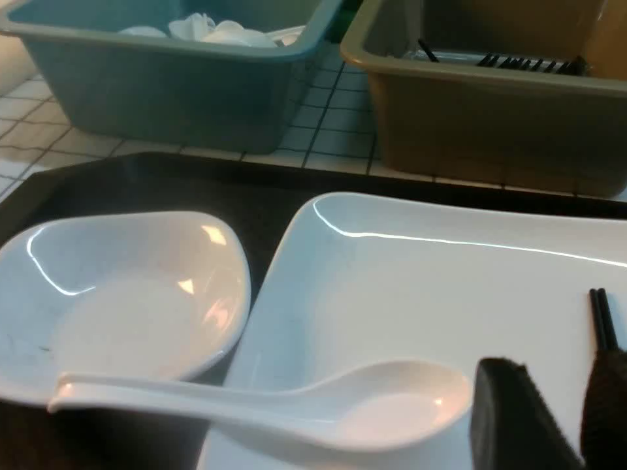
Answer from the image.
How far away from the viewer does the point at (61, 301) sit (centimeters)? Roughly is fine. Return JSON.
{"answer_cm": 31}

Measure the point at (146, 64) to the point at (392, 191), straight line. (Unit: centimeters) Roughly is fine. Return JSON.
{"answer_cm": 18}

closest to cam between the point at (392, 191) and the point at (455, 281)? Return JSON.
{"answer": "point at (455, 281)"}

Need depth of the point at (206, 178) from the camera. (Unit: centimeters) Roughly is fine. Return JSON.
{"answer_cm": 42}

What is the depth value of the point at (173, 78) (centimeters)? Roughly is fine. Return JSON.
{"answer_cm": 41}

I'm trying to tell which is farther from the camera, the point at (146, 64) or the point at (260, 331). Return JSON.
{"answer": "point at (146, 64)"}

Length of the straight line joining the point at (455, 281) and the point at (206, 178) (centimeters)? Roughly is fine. Return JSON.
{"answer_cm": 19}

